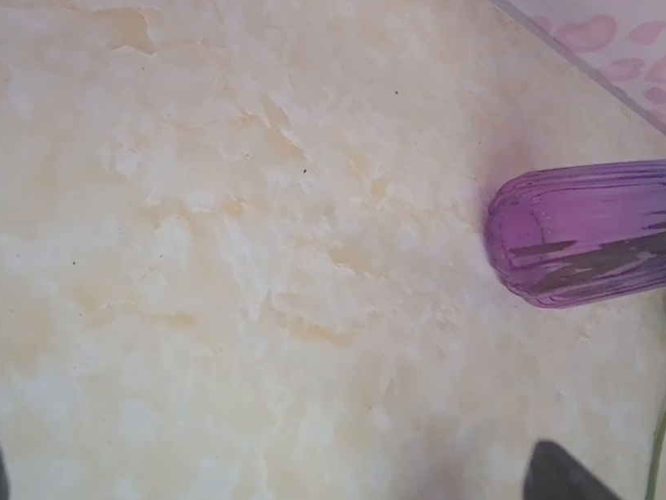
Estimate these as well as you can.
[request] I'd like the distance from the camera to pixel x=37, y=26.
[reply] Maybe 27.9cm.
[request] I'd like the distance from the camera to pixel x=330, y=379.
[reply] Maybe 37.4cm.
[request] I'd like the distance from the camera to pixel x=227, y=92.
[reply] Maybe 35.0cm.
[request] I'd like the distance from the camera to pixel x=470, y=23.
[reply] Maybe 51.9cm.
[request] I'd like the distance from the camera to pixel x=103, y=9.
[reply] Maybe 30.3cm.
[request] I'd like the distance from the camera to pixel x=307, y=161.
[reply] Maybe 38.3cm.
[request] Tell me how far into the scene pixel x=296, y=73 sits, measured from the camera.
[reply] Depth: 38.7cm.
